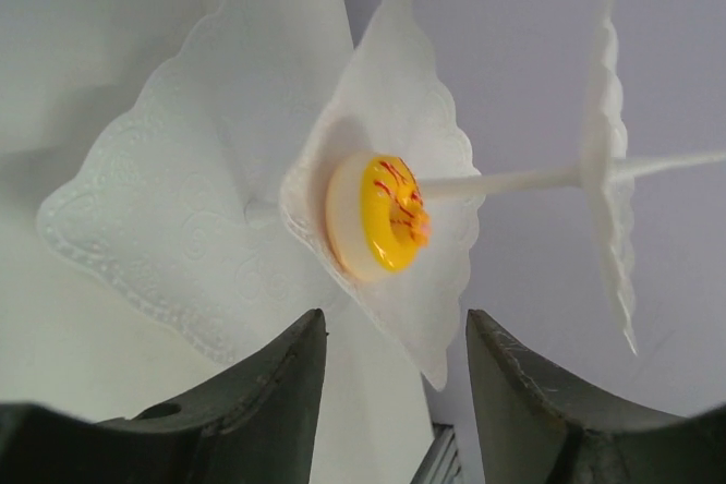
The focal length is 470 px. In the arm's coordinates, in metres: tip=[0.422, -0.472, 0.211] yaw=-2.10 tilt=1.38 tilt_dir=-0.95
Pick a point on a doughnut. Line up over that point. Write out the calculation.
Doughnut: pixel (386, 213)
Where the gripper would land: (58, 339)
Gap right in the picture: about 0.059 m
Gap up in the picture: about 0.060 m
Picture right, in the arm's axes = (cos(yaw), sin(yaw)) = (cos(-2.10), sin(-2.10)) = (-0.505, -0.863)
Picture up, in the arm's axes = (-sin(yaw), cos(yaw)) = (0.863, -0.505)
Move = gap right * picture right + gap up * picture up = 0.059 * (-0.505, -0.863) + 0.060 * (0.863, -0.505) = (0.022, -0.081) m
Target = tip + move = (0.422, -0.472) + (0.022, -0.081) = (0.444, -0.553) m
Length of the move = sqrt(0.022^2 + (-0.081)^2) = 0.084 m
Lined up already (within 0.02 m)? 0.084 >= 0.02, so no
